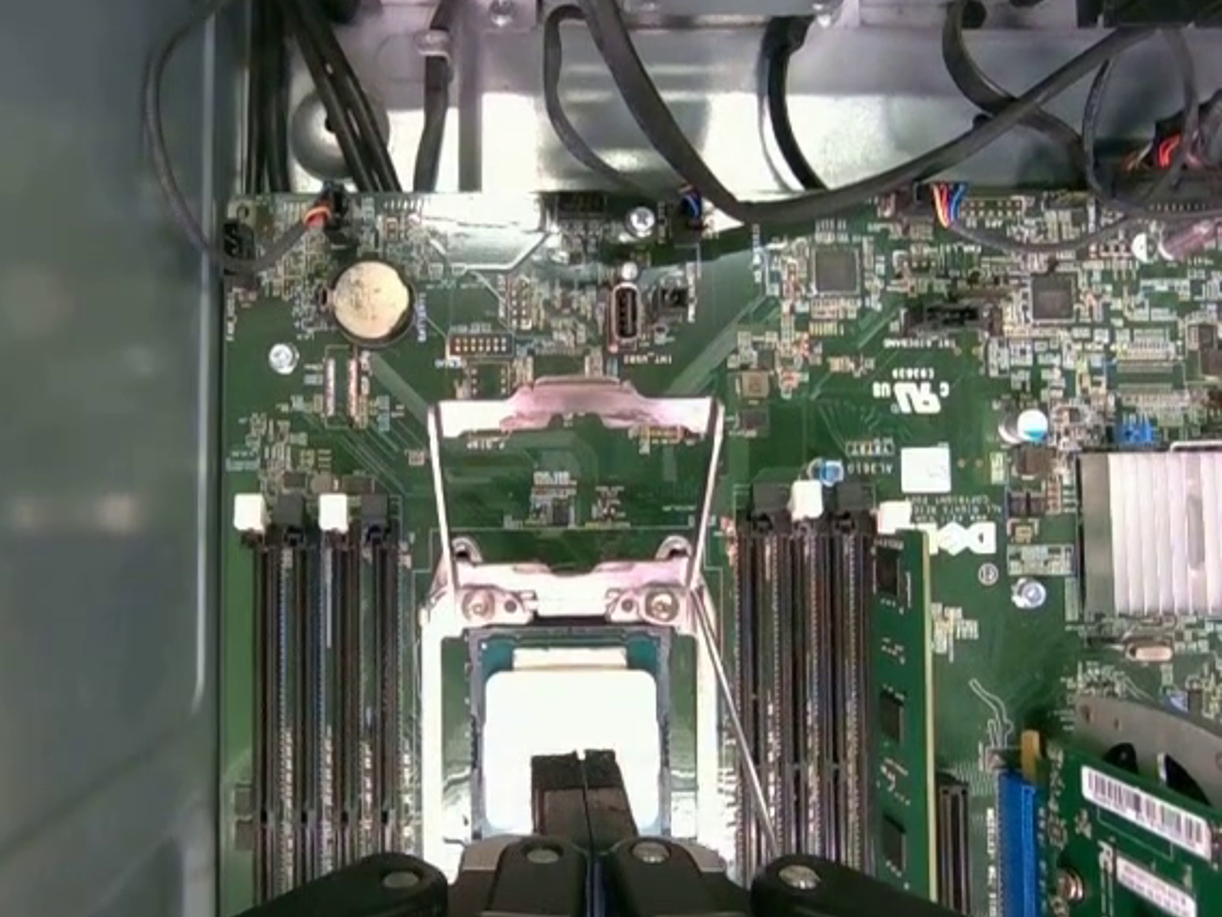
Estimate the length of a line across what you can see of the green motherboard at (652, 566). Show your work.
Actual span ~ 22.8 cm
Edge pixels: (221, 558), (1112, 576)
Span in pixels = sqrt((1112 - 221)**2 + (576 - 558)**2) = 891 px
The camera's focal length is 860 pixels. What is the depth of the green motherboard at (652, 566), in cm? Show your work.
Distance = focal length * actual span / span in pixels = 860 * 22.8 / 891 = 22.0 cm
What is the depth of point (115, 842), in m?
0.17
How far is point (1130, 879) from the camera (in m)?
0.18
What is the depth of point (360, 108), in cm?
23.6
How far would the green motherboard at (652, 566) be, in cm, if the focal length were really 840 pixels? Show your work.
Distance = focal length * actual span / span in pixels = 840 * 22.8 / 891 = 21.5 cm
